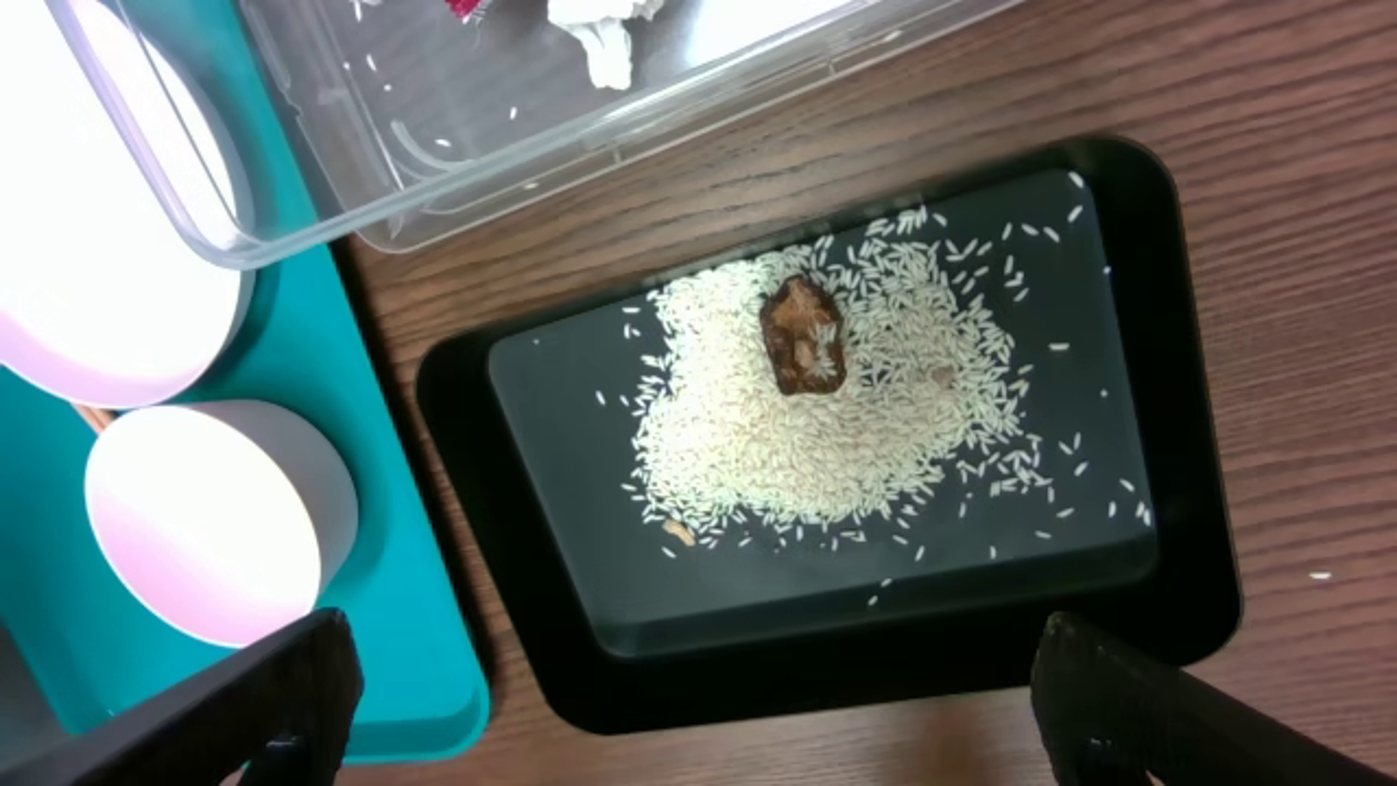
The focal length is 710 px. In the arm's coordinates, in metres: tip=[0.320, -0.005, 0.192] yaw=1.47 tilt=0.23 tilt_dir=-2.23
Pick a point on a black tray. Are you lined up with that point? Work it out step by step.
Black tray: at (725, 634)
Going straight down, the gripper lands at: (786, 345)
Offset right in the image ≈ -0.024 m
Offset up in the image ≈ -0.145 m
Image right, in the arm's axes = (cos(yaw), sin(yaw)) = (cos(1.47), sin(1.47)) = (0.101, 0.995)
Image up, in the arm's axes = (-sin(yaw), cos(yaw)) = (-0.995, 0.101)
Move = offset right × image right + offset up × image up = -0.024 × (0.101, 0.995) + (-0.145) × (-0.995, 0.101) = (0.142, -0.039) m
Target = tip + move = (0.320, -0.005) + (0.142, -0.039) = (0.462, -0.044) m
Distance to move = √(0.142² + (-0.039)²) = 0.147 m
Lined up (within 0.02 m)? 0.147 ≥ 0.02, so no
